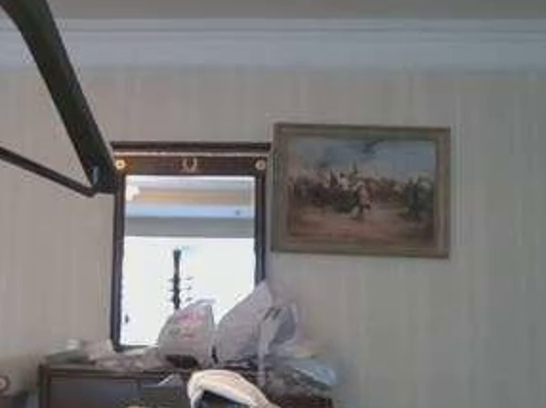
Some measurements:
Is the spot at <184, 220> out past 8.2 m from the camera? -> no
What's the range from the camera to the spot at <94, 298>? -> Looks like 3.4 m.
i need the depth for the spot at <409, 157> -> The depth is 3.7 m.
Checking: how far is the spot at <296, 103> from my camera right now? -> 3.7 m from the camera.
